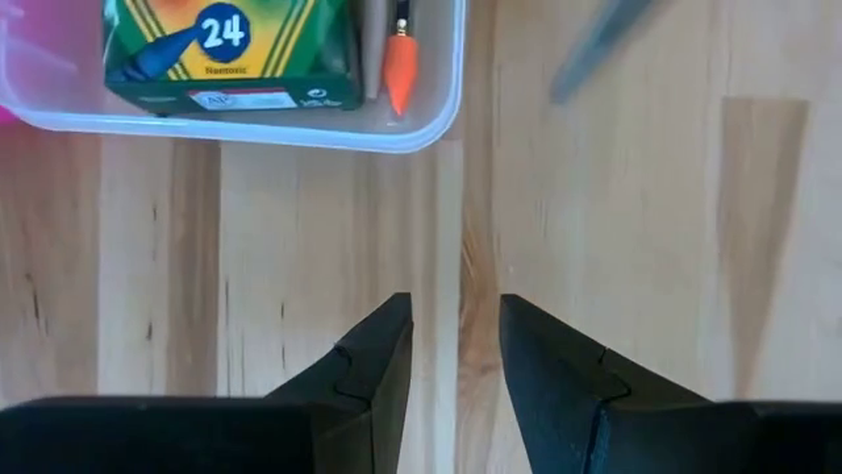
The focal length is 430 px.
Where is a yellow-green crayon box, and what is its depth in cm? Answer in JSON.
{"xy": [200, 54], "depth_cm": 11.9}
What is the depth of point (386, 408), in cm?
6.6
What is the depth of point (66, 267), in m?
0.153
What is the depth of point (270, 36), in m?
0.119
